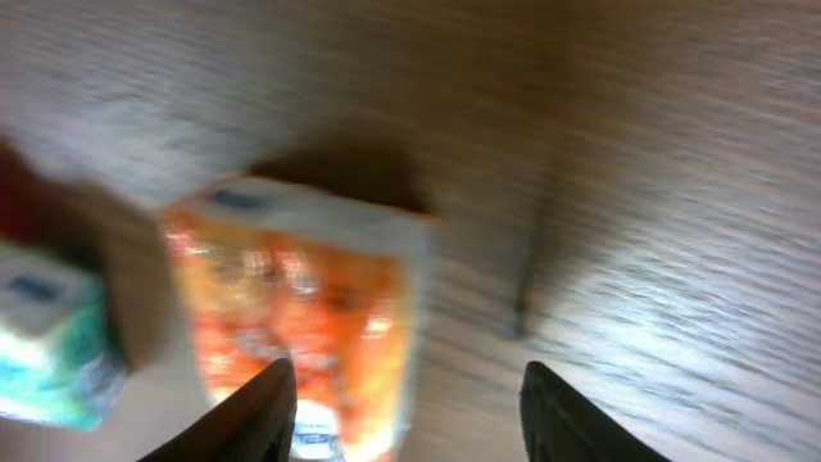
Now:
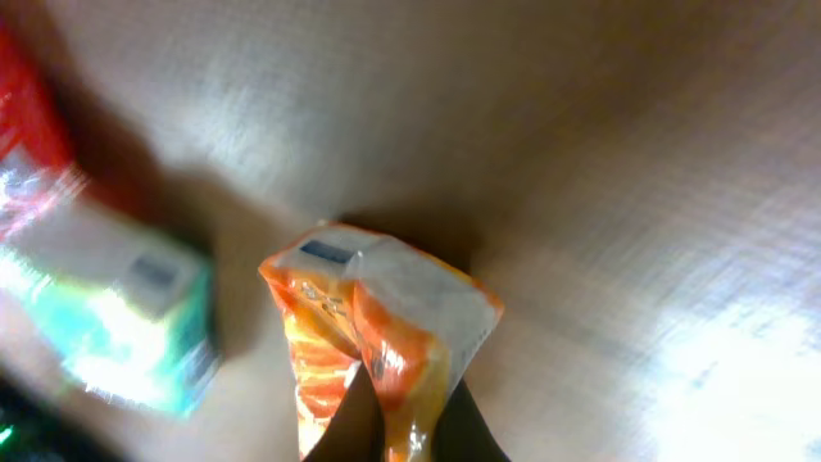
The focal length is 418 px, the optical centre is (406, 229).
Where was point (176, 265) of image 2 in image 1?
[62, 279]
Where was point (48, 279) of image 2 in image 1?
out of view
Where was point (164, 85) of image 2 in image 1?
[35, 98]
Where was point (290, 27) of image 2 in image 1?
[161, 45]
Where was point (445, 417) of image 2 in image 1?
on the gripper
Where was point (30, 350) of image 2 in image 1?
out of view
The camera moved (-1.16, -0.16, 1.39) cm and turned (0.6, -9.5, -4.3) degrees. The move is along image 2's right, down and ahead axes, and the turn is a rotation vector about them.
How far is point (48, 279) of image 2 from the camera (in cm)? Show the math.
In image 1: out of view, so can't triangulate
Depth ~ 11.6 cm
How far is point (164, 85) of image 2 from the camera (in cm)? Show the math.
In image 1: (35, 98)
Lens distortion: small
Without the rotation = (35, 98) rotated by (-0.6, 9.5, 4.3) degrees = (154, 96)
Parallax in y = 96 - 85 = 11 px
Pixels from centre = 96 - 229 = -133 px
Depth = (focal length * move down - pixels from centre * move ahead) / parallax = (418 * (-0.16) - (-133) * 1.39) / 11 = (-66.88 - (-184.87)) / 11 = 117.99 / 11 = 10.7 cm
